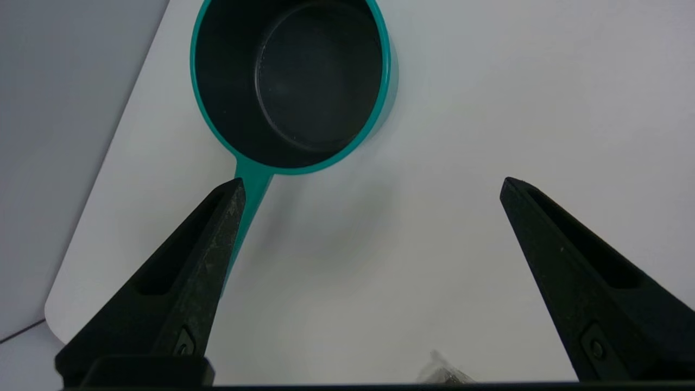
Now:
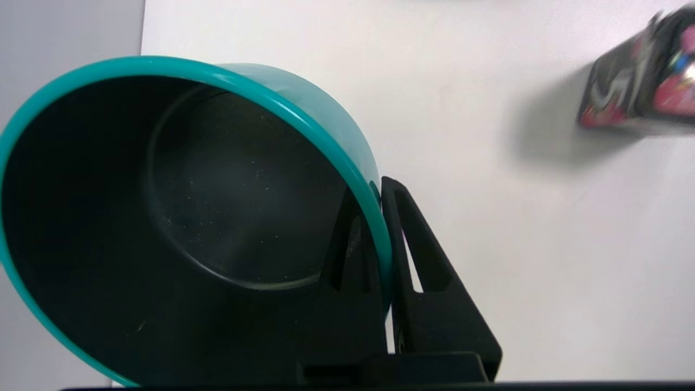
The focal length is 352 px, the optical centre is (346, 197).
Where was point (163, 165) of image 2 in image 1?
moved
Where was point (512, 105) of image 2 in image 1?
out of view
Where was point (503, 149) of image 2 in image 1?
out of view
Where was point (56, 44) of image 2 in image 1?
out of view
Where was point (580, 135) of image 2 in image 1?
out of view
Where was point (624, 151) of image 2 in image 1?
out of view
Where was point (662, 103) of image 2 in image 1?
out of view
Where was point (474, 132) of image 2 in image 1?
out of view
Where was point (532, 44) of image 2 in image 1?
out of view
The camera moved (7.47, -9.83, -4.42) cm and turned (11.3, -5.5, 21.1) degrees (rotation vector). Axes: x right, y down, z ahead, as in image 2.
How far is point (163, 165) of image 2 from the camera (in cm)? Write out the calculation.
Match in image 1: it moved, so can't triangulate
Depth ≈ 11.4 cm
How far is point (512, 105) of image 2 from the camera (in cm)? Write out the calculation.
Match in image 1: out of view, so can't triangulate
Depth ≈ 22.2 cm
